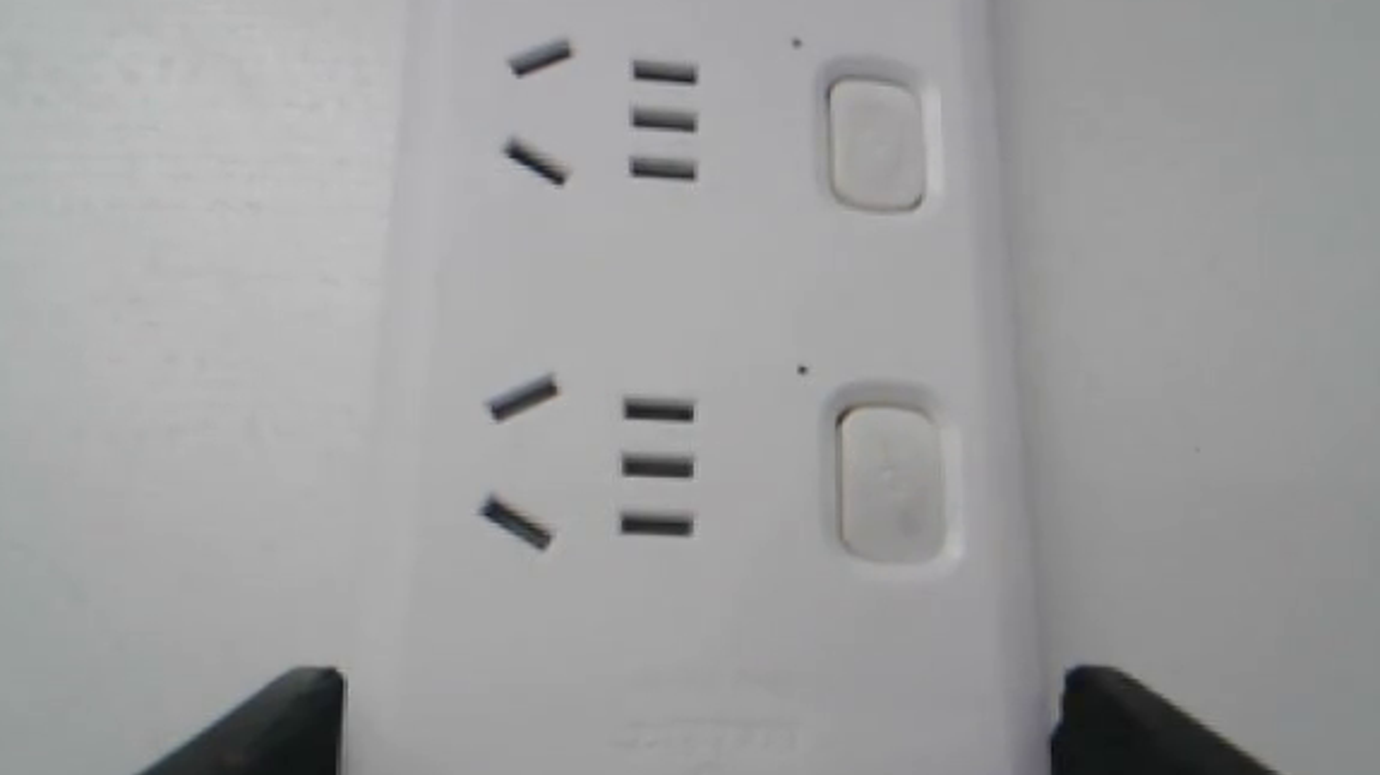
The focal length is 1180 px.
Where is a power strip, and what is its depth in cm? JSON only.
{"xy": [702, 615], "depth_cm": 11.3}
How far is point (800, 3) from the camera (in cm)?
14.1
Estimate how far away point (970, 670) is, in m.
0.118
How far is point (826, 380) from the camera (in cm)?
12.6
